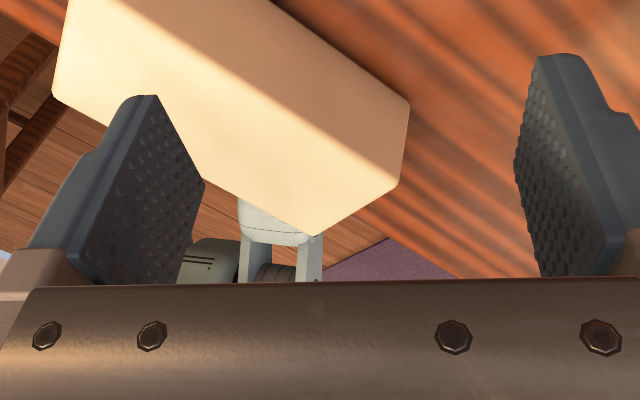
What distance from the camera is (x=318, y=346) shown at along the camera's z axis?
0.06 meters

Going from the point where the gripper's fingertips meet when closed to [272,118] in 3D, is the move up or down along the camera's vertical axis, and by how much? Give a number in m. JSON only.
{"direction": "up", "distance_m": 0.039}

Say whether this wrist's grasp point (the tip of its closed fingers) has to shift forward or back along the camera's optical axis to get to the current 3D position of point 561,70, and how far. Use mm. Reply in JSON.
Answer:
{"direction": "back", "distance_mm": 29}

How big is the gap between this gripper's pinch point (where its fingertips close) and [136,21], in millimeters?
219

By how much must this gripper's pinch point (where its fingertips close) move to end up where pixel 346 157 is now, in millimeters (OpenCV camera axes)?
(14, -13, 218)

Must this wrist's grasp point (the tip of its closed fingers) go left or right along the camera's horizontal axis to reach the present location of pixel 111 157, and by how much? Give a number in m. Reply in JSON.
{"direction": "left", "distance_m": 0.055}

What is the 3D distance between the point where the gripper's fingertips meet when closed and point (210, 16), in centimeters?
23.3

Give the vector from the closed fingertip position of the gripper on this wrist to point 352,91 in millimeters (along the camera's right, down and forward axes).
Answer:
(20, -68, 244)

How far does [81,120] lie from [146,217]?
2.01 metres

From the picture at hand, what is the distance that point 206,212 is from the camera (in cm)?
225.6

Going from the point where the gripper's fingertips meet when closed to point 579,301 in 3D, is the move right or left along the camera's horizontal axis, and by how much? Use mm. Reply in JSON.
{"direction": "right", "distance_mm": 28}

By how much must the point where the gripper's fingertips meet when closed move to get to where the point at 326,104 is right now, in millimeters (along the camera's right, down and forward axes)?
(-1, -53, 221)

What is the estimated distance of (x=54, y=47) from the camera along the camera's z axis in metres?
1.23

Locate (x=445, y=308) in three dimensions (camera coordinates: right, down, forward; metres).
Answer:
(0.017, 0.015, 0.064)

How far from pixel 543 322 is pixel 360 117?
31.7 centimetres

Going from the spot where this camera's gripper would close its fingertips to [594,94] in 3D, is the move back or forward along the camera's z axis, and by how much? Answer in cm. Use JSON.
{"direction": "back", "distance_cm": 3.5}

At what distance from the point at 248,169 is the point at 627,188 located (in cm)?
32.8

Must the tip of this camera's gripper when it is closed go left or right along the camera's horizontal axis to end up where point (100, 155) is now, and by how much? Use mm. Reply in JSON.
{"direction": "left", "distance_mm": 58}

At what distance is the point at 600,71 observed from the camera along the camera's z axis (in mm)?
354

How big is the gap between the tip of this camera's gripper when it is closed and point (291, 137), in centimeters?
21.5
